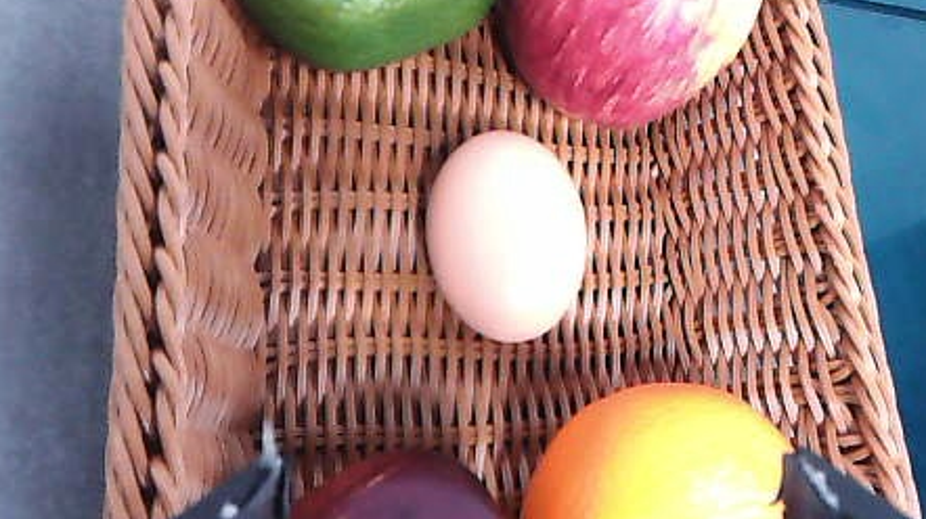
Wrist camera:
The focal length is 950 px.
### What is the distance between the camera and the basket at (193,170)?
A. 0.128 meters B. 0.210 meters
B

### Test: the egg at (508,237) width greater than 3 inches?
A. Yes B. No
B

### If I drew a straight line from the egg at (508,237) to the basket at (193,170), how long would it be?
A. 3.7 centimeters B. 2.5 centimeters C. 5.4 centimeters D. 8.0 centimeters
D

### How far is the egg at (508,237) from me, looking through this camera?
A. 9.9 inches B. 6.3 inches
A

